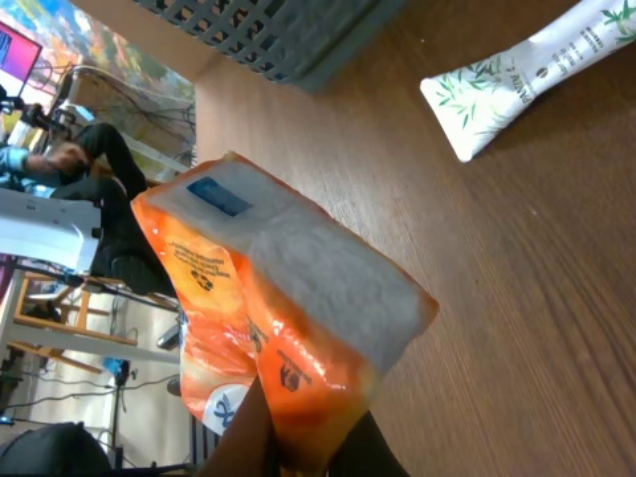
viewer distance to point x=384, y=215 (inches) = 16.1
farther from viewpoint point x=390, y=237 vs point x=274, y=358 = point x=390, y=237
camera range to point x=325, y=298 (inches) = 2.9
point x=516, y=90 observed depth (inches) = 12.6
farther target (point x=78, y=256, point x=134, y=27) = point x=134, y=27
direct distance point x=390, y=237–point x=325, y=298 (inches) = 12.9
